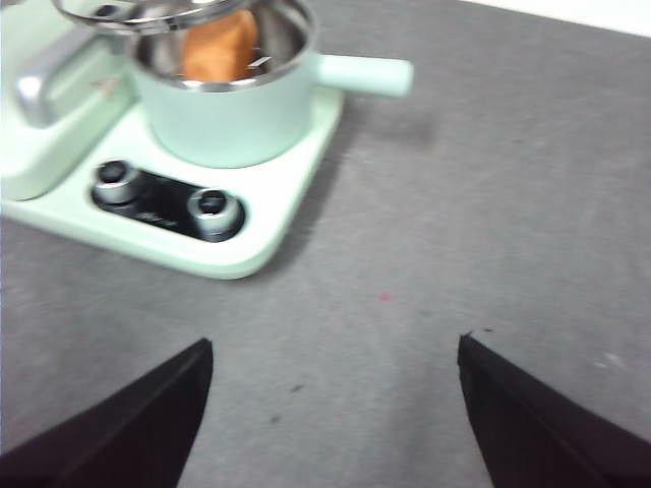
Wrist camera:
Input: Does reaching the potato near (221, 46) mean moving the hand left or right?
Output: left
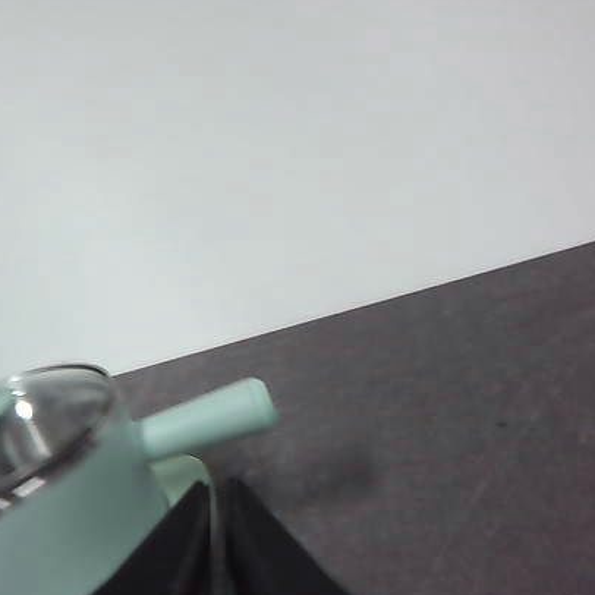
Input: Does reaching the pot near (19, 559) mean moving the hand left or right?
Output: left
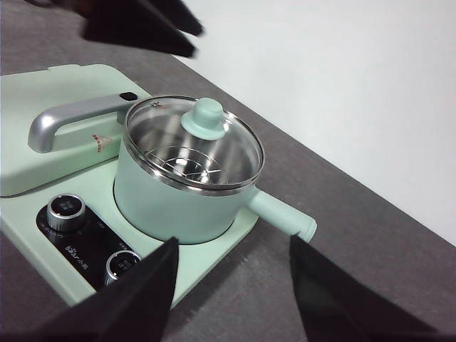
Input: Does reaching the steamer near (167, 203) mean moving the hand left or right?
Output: left
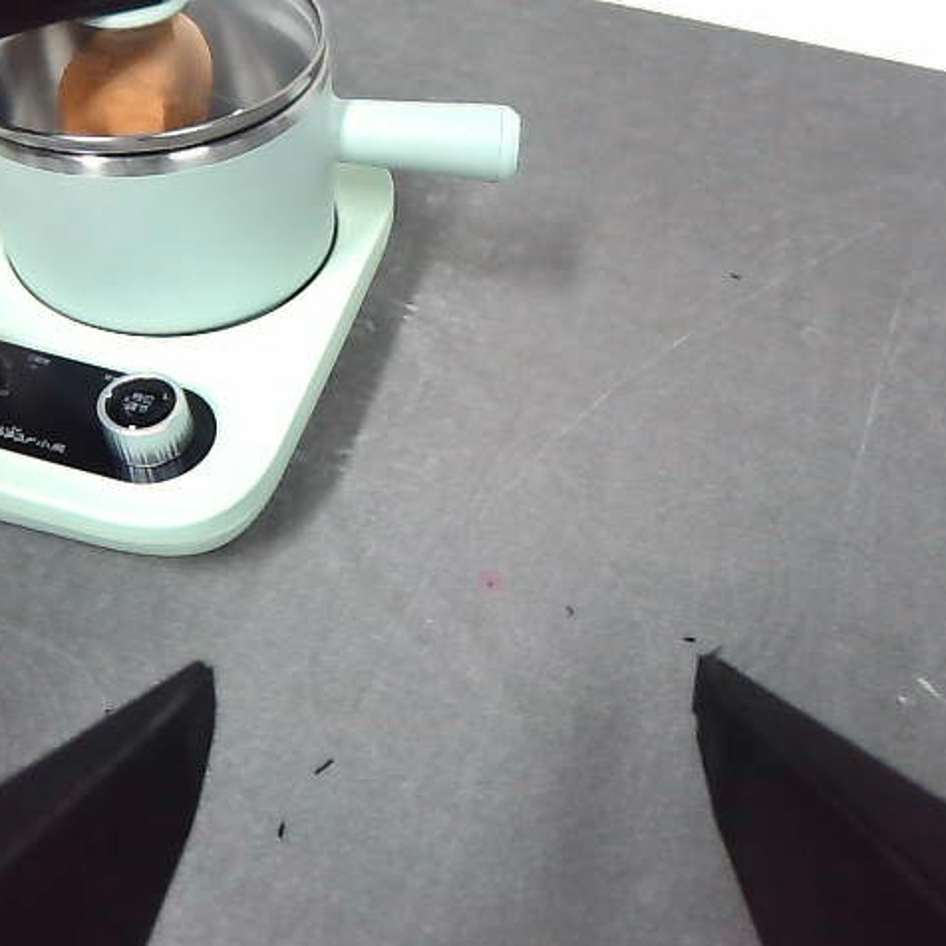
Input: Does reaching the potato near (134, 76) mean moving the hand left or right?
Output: left
